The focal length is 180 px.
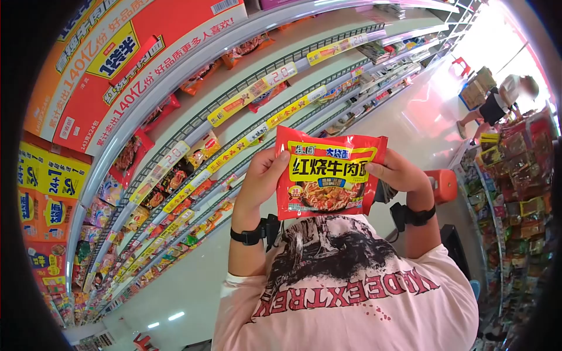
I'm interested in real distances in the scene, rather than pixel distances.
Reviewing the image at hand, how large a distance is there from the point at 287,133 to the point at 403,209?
0.974 feet

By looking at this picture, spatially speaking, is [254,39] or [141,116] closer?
[141,116]

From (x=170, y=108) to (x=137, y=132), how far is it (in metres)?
0.138

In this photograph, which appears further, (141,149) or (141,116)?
(141,149)

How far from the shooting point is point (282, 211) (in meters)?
0.332

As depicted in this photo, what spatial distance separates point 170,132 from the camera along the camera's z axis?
1.457 feet

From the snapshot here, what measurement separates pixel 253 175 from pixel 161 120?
391 mm

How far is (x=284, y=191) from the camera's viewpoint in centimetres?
31.5

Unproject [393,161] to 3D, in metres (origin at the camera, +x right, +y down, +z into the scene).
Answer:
(0.183, -0.036, 0.286)

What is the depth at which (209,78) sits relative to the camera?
0.438 meters

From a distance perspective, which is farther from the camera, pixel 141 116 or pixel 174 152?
pixel 174 152

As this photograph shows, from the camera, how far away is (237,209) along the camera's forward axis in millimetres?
330

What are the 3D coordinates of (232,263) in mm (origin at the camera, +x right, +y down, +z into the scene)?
(-135, 184, 361)

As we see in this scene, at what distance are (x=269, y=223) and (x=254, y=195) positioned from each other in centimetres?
8.5

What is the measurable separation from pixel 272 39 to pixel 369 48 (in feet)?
2.116

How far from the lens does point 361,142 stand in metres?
0.280

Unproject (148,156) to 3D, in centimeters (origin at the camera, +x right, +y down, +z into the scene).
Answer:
(-44.2, -7.7, 42.0)

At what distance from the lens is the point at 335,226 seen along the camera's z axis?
41.2cm

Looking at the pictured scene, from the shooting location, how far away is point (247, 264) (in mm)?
356

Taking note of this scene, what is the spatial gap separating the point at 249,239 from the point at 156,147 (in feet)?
1.335

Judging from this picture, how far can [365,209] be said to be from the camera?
0.346 m
